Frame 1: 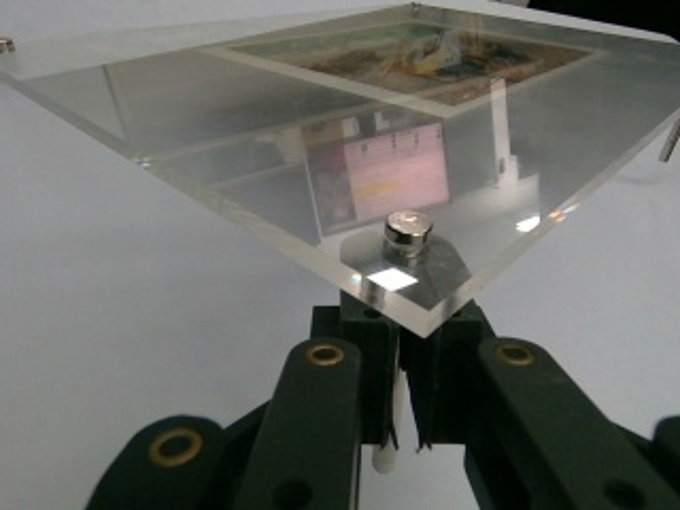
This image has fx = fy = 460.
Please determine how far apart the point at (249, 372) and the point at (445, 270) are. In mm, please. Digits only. 91
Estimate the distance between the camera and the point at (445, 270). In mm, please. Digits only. 80
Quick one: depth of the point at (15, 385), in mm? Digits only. 128
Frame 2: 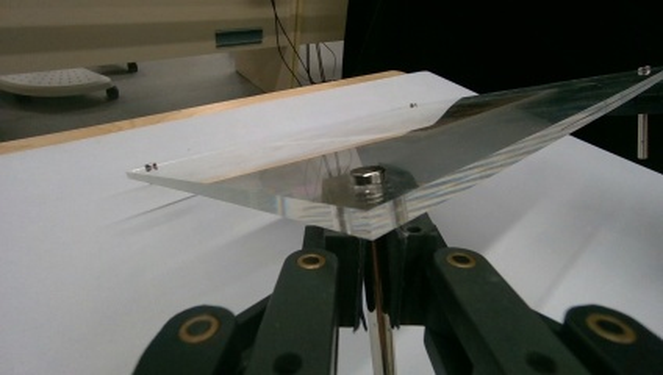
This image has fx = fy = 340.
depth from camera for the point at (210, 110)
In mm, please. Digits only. 418
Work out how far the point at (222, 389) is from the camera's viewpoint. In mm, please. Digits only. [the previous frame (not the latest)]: 143
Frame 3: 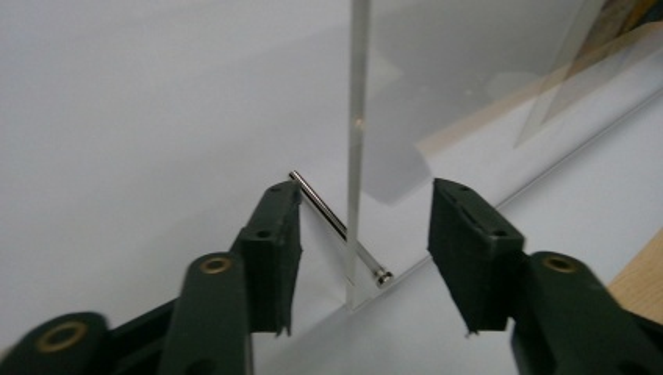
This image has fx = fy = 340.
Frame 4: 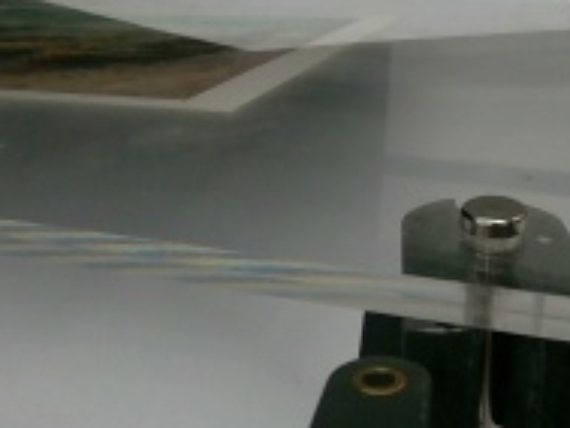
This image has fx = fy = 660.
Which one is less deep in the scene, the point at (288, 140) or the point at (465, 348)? point at (465, 348)
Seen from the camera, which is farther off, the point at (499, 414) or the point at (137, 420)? point at (137, 420)
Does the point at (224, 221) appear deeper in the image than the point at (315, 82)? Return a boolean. false
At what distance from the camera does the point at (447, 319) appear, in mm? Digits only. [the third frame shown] 141
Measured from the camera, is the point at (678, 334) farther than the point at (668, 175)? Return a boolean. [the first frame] false
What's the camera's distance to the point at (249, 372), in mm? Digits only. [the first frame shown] 149
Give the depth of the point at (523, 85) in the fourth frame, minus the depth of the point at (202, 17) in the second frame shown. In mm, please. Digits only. -1020
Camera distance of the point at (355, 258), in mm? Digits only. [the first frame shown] 82
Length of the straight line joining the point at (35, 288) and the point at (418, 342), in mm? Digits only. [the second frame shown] 237
